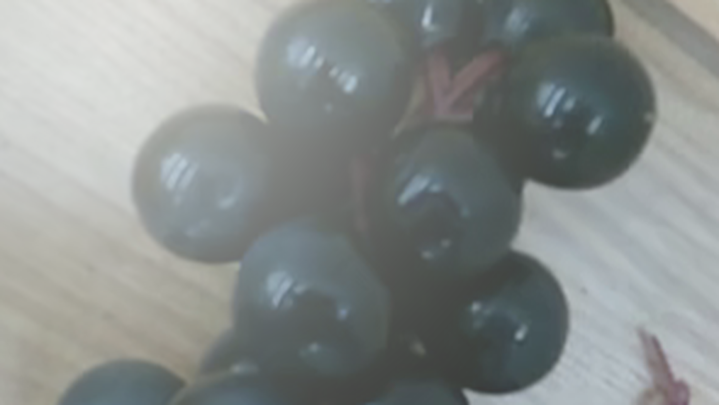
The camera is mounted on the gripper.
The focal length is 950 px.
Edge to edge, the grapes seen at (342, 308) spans 19 millimeters.
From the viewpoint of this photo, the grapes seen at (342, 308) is 113 millimeters away.
